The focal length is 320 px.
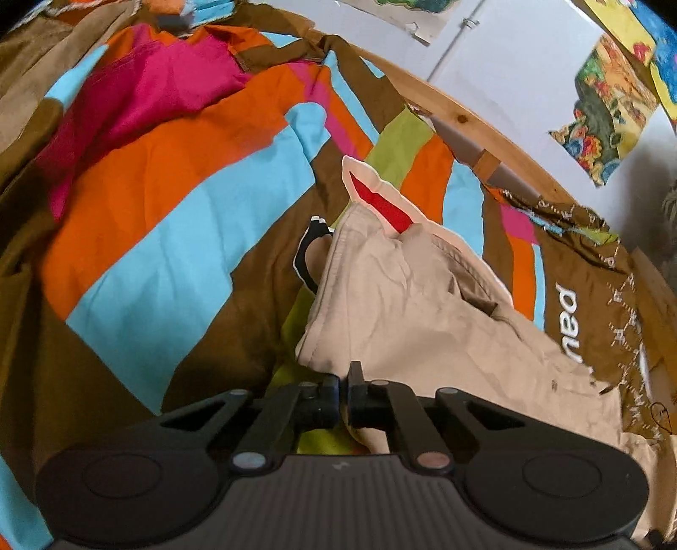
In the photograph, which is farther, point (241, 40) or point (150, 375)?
point (241, 40)

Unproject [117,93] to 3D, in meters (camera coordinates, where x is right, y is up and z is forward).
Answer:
(-0.137, 0.121, 0.124)

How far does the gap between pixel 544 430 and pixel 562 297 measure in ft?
1.942

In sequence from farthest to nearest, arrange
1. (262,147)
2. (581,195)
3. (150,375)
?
(581,195), (262,147), (150,375)

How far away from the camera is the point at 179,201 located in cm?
17.6

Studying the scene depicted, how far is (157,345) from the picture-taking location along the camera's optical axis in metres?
0.142

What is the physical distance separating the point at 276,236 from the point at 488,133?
22.43 inches

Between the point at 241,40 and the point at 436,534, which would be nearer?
the point at 436,534

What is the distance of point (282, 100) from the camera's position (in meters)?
0.307

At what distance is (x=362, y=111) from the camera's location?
424 millimetres

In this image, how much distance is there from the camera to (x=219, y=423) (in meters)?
0.073

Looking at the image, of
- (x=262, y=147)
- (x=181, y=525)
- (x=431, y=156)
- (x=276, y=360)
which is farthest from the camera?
(x=431, y=156)

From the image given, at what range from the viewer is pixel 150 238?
0.512 feet

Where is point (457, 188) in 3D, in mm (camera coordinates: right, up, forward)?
(219, 203, 555)

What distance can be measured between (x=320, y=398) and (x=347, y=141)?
37.5 cm

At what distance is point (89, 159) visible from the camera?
123mm

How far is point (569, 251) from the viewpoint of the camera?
57.7cm

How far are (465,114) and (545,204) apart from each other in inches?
11.42

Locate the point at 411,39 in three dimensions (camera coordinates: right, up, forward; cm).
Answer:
(15.1, 56.6, 52.2)

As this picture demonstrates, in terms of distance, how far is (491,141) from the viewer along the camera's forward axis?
580 millimetres

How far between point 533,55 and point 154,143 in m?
0.784

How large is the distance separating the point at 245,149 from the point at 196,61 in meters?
0.096

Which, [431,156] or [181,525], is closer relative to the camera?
[181,525]
